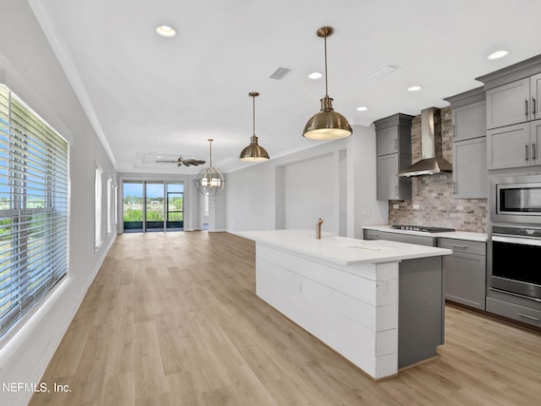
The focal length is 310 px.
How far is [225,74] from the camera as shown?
332 cm

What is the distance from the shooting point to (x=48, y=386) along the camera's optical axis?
2.14 metres

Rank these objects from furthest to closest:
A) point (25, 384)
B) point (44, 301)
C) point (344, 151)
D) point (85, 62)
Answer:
point (344, 151), point (85, 62), point (44, 301), point (25, 384)

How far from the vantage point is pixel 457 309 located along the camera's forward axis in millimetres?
3760

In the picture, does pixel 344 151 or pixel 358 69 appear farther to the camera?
pixel 344 151

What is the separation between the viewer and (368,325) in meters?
2.30

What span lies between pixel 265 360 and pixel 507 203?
2967 mm

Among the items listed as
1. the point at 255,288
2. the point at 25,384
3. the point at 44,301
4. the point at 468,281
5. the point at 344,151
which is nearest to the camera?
the point at 25,384

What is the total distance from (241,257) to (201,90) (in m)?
4.16

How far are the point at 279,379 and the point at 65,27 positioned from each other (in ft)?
10.1

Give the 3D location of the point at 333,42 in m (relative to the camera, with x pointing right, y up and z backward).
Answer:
(0.53, 1.37, -2.67)

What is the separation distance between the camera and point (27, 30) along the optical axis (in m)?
1.93

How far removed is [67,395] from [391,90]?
427 centimetres

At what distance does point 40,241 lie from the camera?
7.35 feet

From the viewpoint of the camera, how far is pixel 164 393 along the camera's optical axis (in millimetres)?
2084

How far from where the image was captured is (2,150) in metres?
1.56

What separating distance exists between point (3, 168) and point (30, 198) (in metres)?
0.57

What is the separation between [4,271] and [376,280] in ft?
7.28

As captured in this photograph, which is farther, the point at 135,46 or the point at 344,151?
the point at 344,151

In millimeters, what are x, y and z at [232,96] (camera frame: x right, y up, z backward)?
(-491, 1373, -4027)

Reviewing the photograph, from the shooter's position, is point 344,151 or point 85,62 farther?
point 344,151

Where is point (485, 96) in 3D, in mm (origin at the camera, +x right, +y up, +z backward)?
(2514, 1247, -3682)

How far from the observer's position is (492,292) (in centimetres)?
342
